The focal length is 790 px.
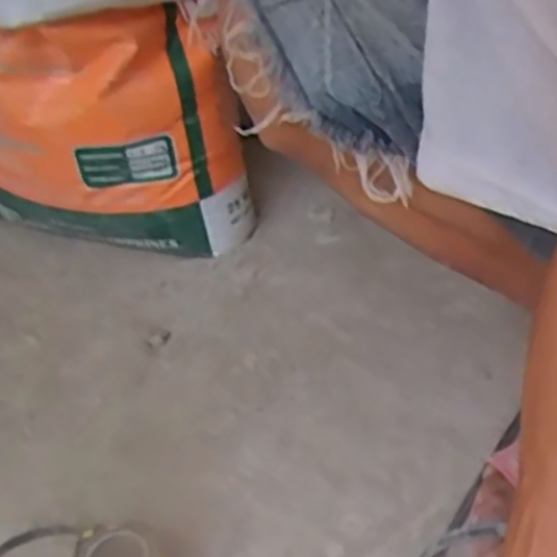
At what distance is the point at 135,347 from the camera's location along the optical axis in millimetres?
708

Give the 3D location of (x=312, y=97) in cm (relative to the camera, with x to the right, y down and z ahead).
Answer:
(1.6, -8.4, 36.5)

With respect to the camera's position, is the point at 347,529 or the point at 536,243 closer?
the point at 536,243

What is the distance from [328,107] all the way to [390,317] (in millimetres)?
406

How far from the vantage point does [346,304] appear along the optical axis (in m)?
0.771

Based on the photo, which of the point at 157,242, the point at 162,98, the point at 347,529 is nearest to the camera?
the point at 347,529

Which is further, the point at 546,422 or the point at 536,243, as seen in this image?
the point at 536,243

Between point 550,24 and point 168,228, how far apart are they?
21.99 inches

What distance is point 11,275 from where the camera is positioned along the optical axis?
796 mm

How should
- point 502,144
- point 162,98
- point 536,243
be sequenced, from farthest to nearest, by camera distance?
point 162,98, point 536,243, point 502,144

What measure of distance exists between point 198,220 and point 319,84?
0.429 meters

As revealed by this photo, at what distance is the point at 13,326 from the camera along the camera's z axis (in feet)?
2.407

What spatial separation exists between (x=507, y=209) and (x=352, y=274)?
46.3cm

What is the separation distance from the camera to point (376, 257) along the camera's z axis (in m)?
0.818

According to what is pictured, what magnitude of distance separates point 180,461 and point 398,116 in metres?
0.352

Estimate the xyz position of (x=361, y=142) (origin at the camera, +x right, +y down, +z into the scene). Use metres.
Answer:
(0.039, -0.064, 0.373)

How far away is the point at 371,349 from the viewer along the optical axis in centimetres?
71.8

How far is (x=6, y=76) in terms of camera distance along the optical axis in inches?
27.75

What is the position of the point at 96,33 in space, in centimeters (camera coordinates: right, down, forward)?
(-15.1, -20.3, 65.4)

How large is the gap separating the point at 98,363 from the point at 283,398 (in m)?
0.164

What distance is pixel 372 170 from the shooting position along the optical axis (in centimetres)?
37.8

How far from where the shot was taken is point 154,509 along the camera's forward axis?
0.567 metres

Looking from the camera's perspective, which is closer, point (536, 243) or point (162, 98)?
point (536, 243)
